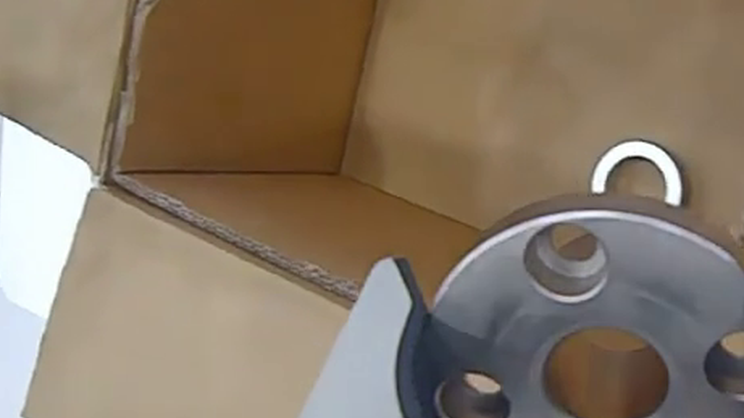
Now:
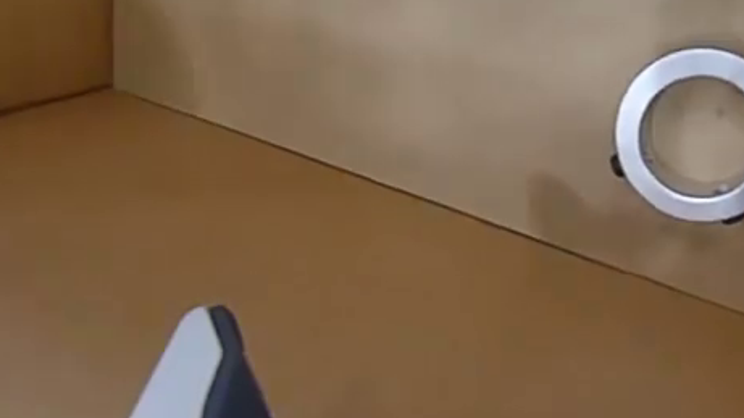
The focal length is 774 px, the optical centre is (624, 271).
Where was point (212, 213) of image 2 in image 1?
[381, 221]
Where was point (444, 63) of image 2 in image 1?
[511, 159]
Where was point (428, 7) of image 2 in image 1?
[506, 130]
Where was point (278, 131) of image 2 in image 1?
[422, 198]
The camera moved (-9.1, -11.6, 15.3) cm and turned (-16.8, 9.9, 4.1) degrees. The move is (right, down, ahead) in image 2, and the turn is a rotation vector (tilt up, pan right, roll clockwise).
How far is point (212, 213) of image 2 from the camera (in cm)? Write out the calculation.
Same point in image 1: (381, 221)
Lens distortion: small
With the camera's turn undone = (381, 221) rotated by (16.8, -9.9, -4.1) degrees = (189, -6)
Disparity in y = -6 - 213 = -219 px
Pixels from centre = -6 - 271 = -277 px
Depth = (focal length × move down - pixels from centre × move ahead) / disparity = (774 × (-11.6) - (-277) × 15.3) / (-219) = (-8978.4 - (-4238.1)) / (-219) = -4740.3 / (-219) = 21.6 cm
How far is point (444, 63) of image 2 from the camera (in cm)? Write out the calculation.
Same point in image 1: (511, 159)
Lens distortion: small
With the camera's turn undone = (511, 159) rotated by (16.8, -9.9, -4.1) degrees = (333, -87)
Disparity in y = -87 - 63 = -150 px
Pixels from centre = -87 - 271 = -358 px
Depth = (focal length × move down - pixels from centre × move ahead) / disparity = (774 × (-11.6) - (-358) × 15.3) / (-150) = (-8978.4 - (-5477.4)) / (-150) = -3501 / (-150) = 23.3 cm
